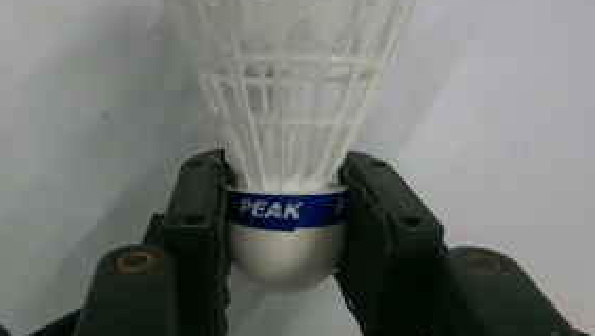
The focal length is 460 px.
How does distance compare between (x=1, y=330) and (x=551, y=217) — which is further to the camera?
(x=551, y=217)

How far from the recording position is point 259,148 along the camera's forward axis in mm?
85

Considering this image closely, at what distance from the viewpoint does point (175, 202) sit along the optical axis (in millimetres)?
82

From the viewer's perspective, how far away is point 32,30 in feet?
0.415

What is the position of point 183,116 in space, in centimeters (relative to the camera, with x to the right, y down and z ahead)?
(-3.3, -1.5, 13.0)

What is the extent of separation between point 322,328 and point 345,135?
2.54 inches

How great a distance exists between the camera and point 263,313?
0.125m

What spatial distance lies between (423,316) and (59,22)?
12.5cm

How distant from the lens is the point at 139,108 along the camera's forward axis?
0.128 meters

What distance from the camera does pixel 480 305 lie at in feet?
0.215

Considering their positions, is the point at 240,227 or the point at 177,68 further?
the point at 177,68

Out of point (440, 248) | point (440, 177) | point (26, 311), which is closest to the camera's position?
point (440, 248)

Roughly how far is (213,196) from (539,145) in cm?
10.9

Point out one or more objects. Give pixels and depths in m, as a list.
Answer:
- white shuttlecock (289, 80): 0.080 m

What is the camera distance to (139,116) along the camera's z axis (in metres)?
0.128

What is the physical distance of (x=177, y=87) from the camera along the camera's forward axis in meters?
0.131

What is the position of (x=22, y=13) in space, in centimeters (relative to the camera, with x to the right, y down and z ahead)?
(-8.2, -4.7, 12.7)
